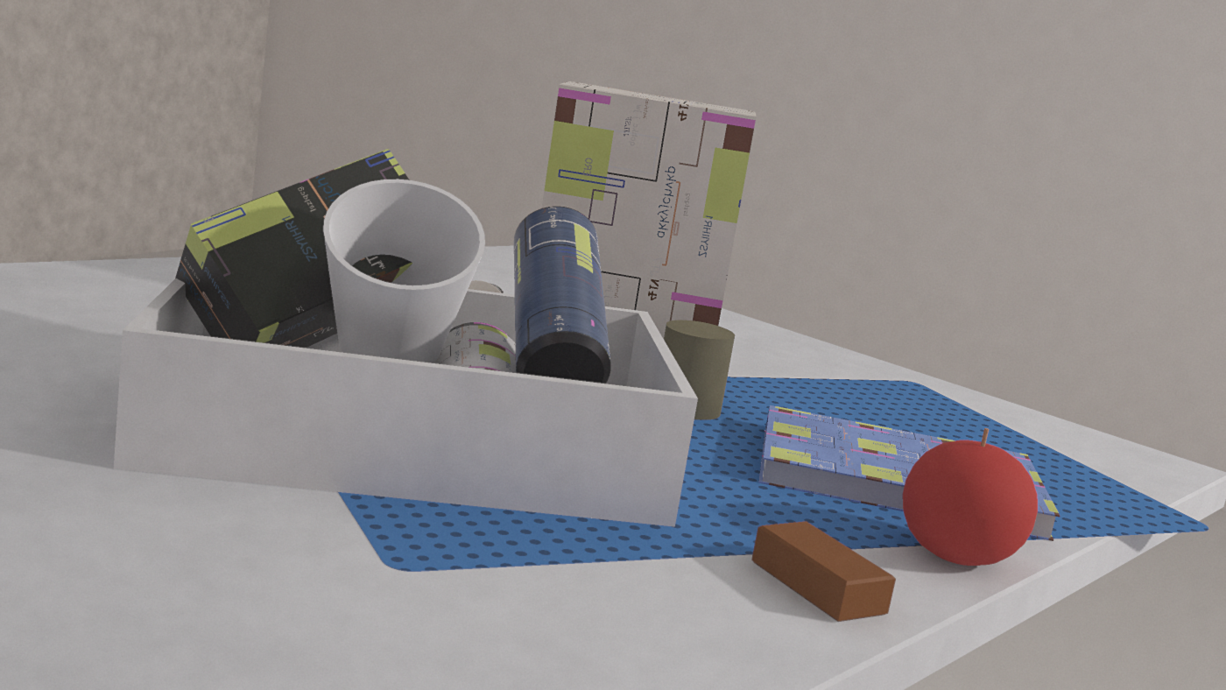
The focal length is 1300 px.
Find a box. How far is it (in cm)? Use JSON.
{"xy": [652, 193], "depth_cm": 96.0}
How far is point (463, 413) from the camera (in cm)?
68.8
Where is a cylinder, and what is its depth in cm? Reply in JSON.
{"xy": [702, 361], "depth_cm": 91.3}
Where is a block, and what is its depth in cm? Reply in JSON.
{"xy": [823, 571], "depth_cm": 63.9}
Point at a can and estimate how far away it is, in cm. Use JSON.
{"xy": [560, 298], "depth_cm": 73.0}
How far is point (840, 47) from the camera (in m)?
3.987
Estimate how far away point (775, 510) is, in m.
0.768
